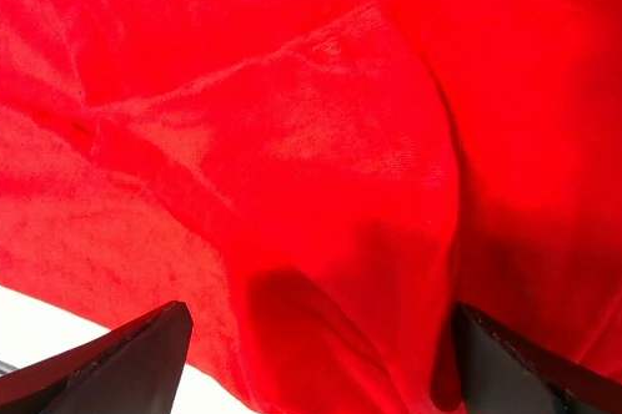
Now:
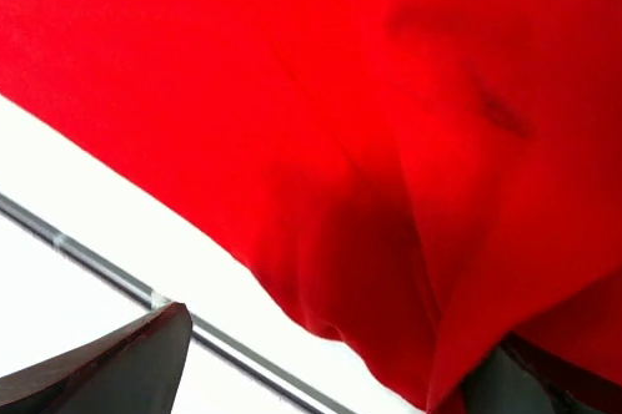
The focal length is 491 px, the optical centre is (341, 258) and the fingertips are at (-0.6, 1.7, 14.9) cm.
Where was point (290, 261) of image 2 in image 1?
[233, 355]
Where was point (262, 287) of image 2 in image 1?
[220, 385]
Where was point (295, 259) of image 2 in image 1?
[236, 352]
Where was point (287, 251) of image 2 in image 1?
[230, 348]
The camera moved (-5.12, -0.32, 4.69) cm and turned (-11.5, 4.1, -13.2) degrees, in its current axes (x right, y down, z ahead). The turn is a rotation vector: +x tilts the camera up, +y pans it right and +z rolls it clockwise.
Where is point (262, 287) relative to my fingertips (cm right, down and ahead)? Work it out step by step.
In image 1: (220, 385)
Lens distortion: small
With the camera's turn undone = (220, 385) rotated by (11.5, -4.1, 13.2) degrees = (171, 252)
Parallax in x = 171 - 262 = -91 px
Pixels from centre = 171 - 341 = -170 px
Depth = (focal length * move right - pixels from centre * move ahead) / parallax = (491 * (-5.12) - (-170) * 4.69) / (-91) = (-2513.92 - (-797.3)) / (-91) = -1716.62 / (-91) = 18.9 cm
Right of the camera = (x - centre x) * depth / focal length = (262 - 341) * 18.9 / 491 = -3.0 cm
Down from the camera = (y - centre y) * depth / focal length = (287 - 258) * 18.9 / 491 = 1.1 cm
From the fingertips = (right, down, depth) - fingertips = (-3.0, 1.1, 18.9) - (-0.6, 1.7, 14.9) = (-2.4, -0.6, 4.0) cm
Would closing now pinch that exact spot? no
